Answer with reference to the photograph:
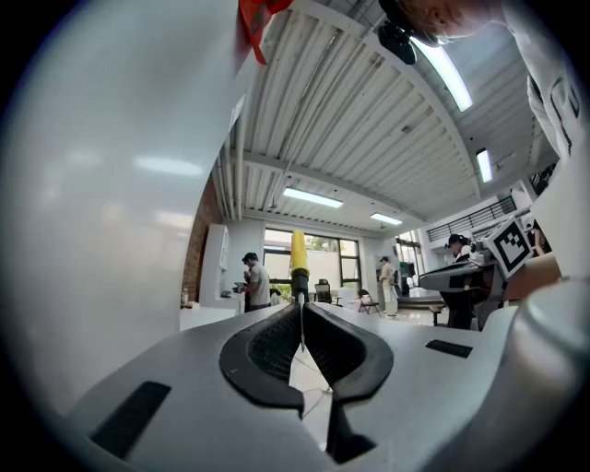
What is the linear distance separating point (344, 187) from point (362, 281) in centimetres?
369.7

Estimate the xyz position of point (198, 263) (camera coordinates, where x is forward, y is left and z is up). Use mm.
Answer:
(1808, 1508, -418)

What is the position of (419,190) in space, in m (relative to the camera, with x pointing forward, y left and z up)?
(2.563, -2.807, 1.051)

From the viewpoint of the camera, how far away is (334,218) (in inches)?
161.67

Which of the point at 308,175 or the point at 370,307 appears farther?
the point at 370,307

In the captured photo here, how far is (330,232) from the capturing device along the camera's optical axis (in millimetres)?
4649

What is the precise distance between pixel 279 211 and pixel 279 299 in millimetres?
2351

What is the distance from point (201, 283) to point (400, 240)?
679.9cm

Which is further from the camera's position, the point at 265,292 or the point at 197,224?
the point at 265,292

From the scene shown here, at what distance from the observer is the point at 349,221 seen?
432.3 centimetres

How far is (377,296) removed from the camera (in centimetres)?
390.5

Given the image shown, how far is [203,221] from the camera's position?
6.066 ft

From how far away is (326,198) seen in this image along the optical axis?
2514mm

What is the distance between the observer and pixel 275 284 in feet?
12.15

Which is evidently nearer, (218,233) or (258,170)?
(218,233)

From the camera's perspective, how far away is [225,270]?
9.112 ft

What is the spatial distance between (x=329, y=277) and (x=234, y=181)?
3.76 m

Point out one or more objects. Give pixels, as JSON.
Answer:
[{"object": "screwdriver", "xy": [300, 262]}]
